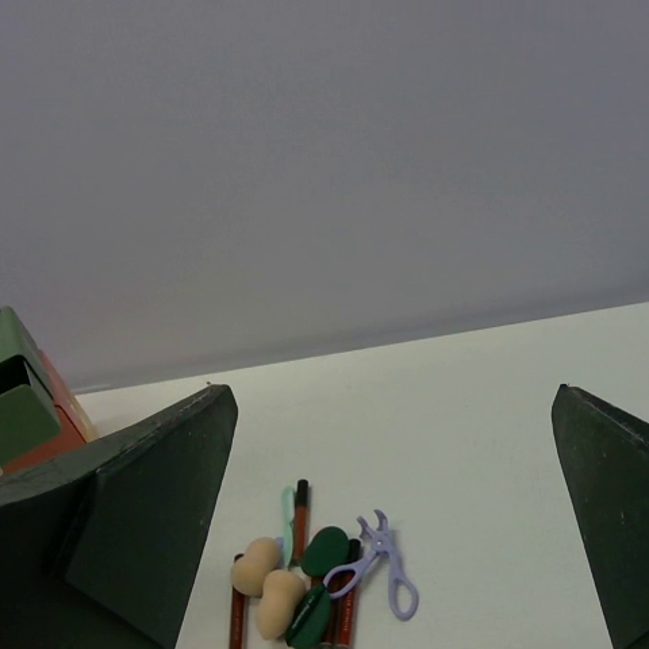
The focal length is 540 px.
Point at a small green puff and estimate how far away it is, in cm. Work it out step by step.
Pixel: (327, 553)
Endpoints: (305, 573), (346, 533)
Size in the image = √((346 - 305)² + (573 - 533)²) = 57 px
True size ≈ 5.0 cm
Distance from the camera = focal length × true size / size in the image = 540 × 5.0 / 57 = 47.4 cm
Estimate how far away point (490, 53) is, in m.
0.607
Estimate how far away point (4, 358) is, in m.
0.569
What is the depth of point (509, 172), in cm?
68.2
